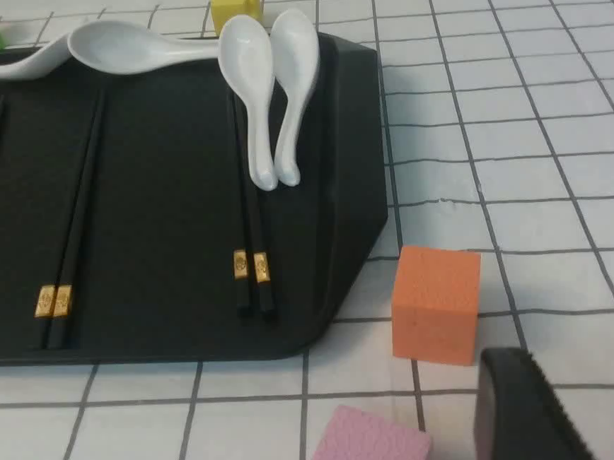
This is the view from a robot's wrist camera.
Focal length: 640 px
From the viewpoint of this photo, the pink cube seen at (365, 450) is 9 inches away.
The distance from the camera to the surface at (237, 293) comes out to 13 inches.
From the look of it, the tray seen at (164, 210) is 15 inches from the camera.
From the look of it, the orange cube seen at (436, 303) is 10 inches from the camera.
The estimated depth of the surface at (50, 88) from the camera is 20 inches.
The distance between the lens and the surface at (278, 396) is 11 inches.
